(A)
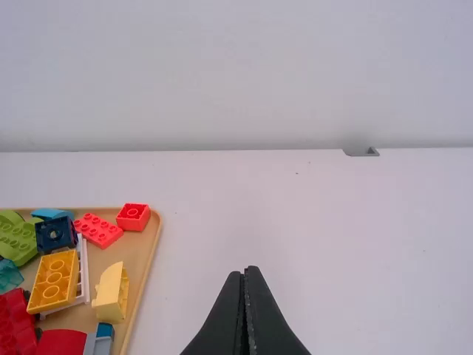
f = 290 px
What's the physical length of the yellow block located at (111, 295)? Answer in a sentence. The longest visible dimension of the yellow block located at (111, 295) is 52 millimetres.
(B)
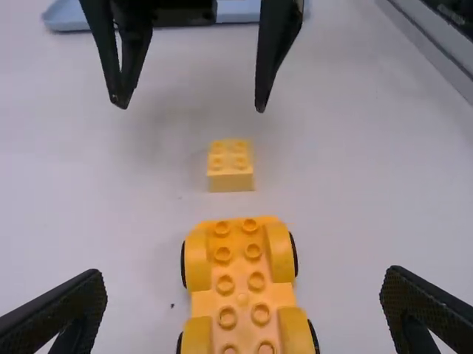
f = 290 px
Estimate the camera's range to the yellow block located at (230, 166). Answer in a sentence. The z-distance from the camera to the yellow block located at (230, 166) is 206 millimetres.
